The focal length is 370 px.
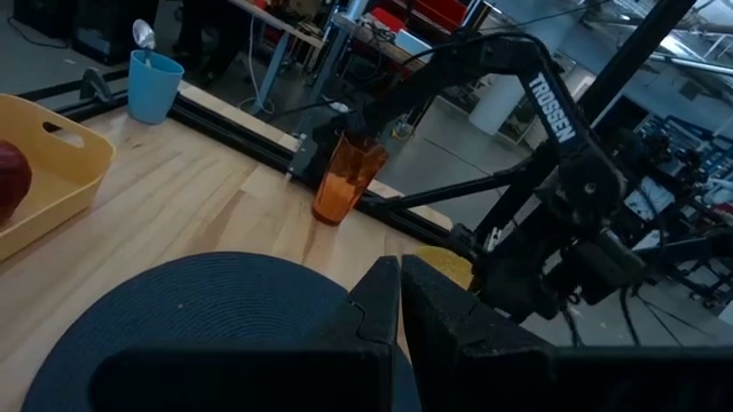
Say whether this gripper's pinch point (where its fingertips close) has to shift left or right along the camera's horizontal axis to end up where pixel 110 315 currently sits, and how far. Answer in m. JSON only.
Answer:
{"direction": "left", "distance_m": 0.258}

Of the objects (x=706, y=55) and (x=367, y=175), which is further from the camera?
(x=706, y=55)

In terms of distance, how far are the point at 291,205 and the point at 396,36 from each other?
2.199m

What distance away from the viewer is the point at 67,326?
330mm

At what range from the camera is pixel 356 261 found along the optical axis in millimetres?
631

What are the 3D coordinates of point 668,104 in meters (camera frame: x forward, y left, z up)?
(4.608, -3.765, 1.322)

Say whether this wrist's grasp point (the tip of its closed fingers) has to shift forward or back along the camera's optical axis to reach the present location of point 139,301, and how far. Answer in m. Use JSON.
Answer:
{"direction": "forward", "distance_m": 0.269}

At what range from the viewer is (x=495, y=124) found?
5.459 meters

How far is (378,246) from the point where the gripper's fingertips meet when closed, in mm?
595

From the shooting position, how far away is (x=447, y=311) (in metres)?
0.070

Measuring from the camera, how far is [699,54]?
440.9cm

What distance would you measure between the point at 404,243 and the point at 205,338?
1.497 feet

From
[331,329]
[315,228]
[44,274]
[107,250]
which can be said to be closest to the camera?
[331,329]

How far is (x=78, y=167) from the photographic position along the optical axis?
44.1cm

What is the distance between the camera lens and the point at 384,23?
2977mm

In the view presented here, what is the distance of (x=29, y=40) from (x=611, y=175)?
317.0cm

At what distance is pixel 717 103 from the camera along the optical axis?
428.9 centimetres

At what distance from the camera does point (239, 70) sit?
3.465 m

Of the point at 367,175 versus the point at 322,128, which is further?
the point at 322,128

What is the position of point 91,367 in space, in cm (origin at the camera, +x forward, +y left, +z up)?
(31.1, 23.5, -13.4)

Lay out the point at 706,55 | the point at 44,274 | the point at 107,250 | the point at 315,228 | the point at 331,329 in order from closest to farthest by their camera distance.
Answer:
the point at 331,329 < the point at 44,274 < the point at 107,250 < the point at 315,228 < the point at 706,55

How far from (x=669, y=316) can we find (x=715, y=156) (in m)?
1.662

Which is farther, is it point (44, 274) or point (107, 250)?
point (107, 250)

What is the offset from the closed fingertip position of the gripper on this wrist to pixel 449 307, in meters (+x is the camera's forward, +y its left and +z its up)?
(-0.038, -0.006, 0.000)

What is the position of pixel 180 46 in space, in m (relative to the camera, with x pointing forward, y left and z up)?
(3.020, 1.547, 1.344)

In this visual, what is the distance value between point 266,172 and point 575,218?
0.528 m

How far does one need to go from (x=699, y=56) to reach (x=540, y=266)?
18.917 feet
